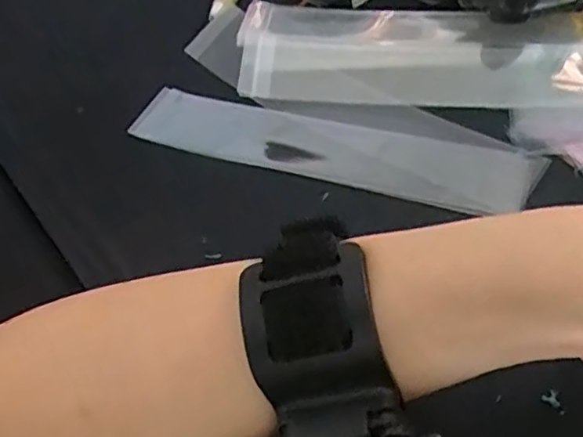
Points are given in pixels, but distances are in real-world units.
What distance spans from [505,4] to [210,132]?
0.161 metres

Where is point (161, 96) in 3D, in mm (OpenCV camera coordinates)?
(-70, -65, 328)

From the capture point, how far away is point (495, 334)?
0.507 ft

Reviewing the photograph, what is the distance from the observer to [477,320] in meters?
0.153

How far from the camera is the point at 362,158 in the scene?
0.293 metres

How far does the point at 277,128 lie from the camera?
30.4 centimetres

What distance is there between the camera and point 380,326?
15.9cm

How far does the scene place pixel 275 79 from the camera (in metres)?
0.329

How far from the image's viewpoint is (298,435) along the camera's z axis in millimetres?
166

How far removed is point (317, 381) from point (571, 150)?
0.612 feet

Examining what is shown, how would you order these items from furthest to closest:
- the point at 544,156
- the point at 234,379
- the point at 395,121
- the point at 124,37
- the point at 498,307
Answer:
the point at 124,37, the point at 395,121, the point at 544,156, the point at 234,379, the point at 498,307

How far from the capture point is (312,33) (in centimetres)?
34.7

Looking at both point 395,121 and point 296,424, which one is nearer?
point 296,424

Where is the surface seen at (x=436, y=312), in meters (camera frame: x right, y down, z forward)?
(0.036, 0.023, 0.153)

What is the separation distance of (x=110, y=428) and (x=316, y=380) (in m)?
0.063

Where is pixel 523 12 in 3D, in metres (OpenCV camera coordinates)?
(0.116, -0.103, 0.307)

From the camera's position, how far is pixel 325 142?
0.300m

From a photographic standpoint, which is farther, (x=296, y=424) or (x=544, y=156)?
(x=544, y=156)

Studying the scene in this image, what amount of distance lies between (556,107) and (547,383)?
0.510 ft

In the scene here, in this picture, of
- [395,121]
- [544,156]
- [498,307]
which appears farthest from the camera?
[395,121]

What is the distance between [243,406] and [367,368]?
0.126 ft

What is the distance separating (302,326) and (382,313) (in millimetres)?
21

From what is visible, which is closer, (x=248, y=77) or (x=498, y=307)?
(x=498, y=307)
